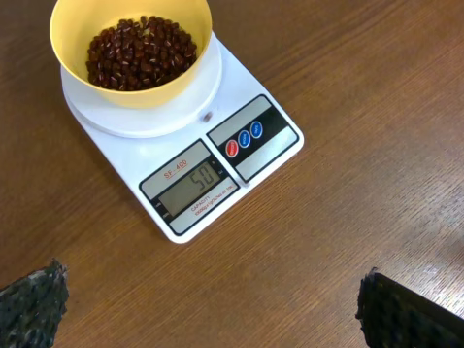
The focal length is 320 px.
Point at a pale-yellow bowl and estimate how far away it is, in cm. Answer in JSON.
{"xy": [82, 17], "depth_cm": 25.5}
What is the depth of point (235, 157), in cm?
27.8
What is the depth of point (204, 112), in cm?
28.2
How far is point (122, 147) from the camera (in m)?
0.270
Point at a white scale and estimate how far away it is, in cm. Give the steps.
Pixel: (190, 159)
Opposite edges: (112, 165), (239, 62)
Apparent span = sqrt((239 - 112)^2 + (165 - 62)^2) = 164 px
Physical span ≈ 15.1 cm
Distance = focal length * physical span / apparent span = 320 * 15.1 / 164 = 29.5 cm
